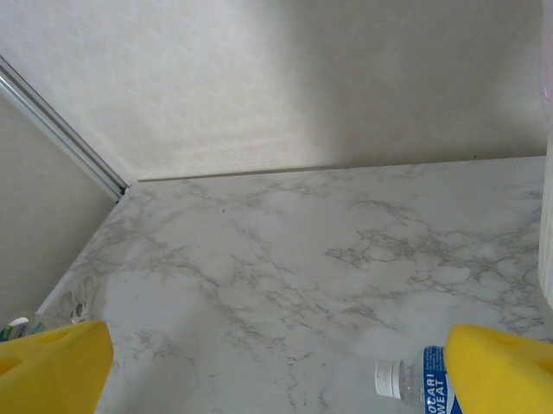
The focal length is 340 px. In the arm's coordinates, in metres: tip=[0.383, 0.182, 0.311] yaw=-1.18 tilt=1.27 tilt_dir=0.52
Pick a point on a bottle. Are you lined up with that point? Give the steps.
Bottle: pixel (410, 382)
Spot straight below the gripper: below the picture
Offset right in the picture ≈ 0.021 m
Offset up in the picture ≈ 0.068 m
Picture right, in the arm's axes = (cos(yaw), sin(yaw)) = (cos(-1.18), sin(-1.18)) = (0.381, -0.925)
Picture up, in the arm's axes = (-sin(yaw), cos(yaw)) = (0.925, 0.381)
Move = offset right * picture right + offset up * picture up = 0.021 * (0.381, -0.925) + 0.068 * (0.925, 0.381) = (0.071, 0.006) m
Goal = tip + move = (0.383, 0.182) + (0.071, 0.006) = (0.454, 0.188) m
Distance to move = sqrt(0.071^2 + 0.006^2) = 0.071 m
Lined up (within 0.02 m)? 0.071 >= 0.02, so no
